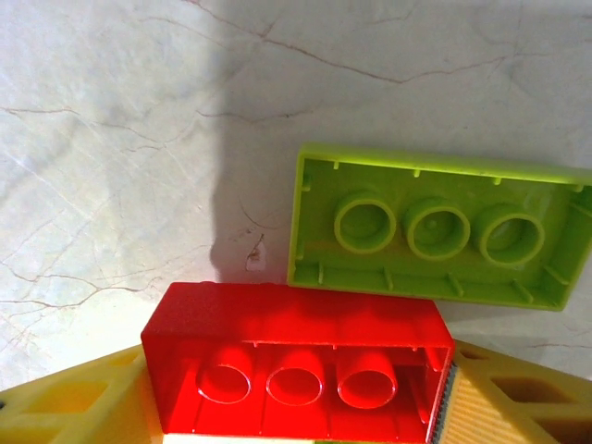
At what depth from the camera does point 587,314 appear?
0.325 ft

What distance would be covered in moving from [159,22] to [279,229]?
5.3 centimetres

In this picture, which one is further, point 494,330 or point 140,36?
point 494,330

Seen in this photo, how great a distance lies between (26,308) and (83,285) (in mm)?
22

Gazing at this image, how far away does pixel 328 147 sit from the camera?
80 mm

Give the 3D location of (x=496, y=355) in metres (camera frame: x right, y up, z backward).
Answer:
(0.044, -0.029, -0.078)

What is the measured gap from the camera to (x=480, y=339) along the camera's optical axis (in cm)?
10.5

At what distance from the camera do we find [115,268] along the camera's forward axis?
0.10 meters

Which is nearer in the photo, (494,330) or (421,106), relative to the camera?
(421,106)

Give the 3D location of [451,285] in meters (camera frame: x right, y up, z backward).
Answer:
(0.038, -0.015, -0.086)

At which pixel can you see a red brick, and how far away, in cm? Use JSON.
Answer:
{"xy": [296, 319], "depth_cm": 8.1}

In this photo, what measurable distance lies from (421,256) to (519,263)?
0.02 meters

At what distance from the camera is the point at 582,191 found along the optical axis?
0.08 metres

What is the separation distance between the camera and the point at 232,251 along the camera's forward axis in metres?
0.10

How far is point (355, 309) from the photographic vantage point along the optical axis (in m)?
0.08

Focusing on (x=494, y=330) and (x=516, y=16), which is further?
(x=494, y=330)

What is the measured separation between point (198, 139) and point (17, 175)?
49 millimetres

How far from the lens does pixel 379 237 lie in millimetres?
82
